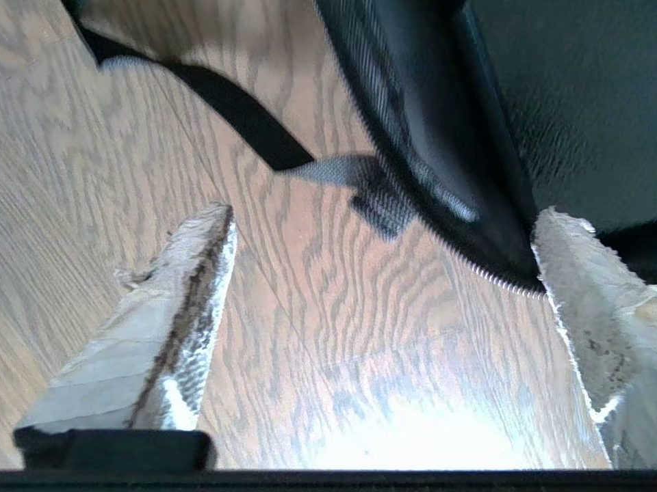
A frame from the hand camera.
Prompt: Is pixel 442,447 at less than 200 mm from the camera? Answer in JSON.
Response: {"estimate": false}

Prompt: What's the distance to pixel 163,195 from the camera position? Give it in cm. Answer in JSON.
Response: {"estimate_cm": 33.5}

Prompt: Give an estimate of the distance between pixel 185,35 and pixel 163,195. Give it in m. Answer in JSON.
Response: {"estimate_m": 0.113}

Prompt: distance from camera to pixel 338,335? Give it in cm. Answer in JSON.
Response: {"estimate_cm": 35.8}

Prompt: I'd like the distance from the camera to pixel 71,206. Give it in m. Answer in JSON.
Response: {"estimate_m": 0.354}

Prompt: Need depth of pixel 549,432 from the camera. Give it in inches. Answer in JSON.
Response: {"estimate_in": 14.2}

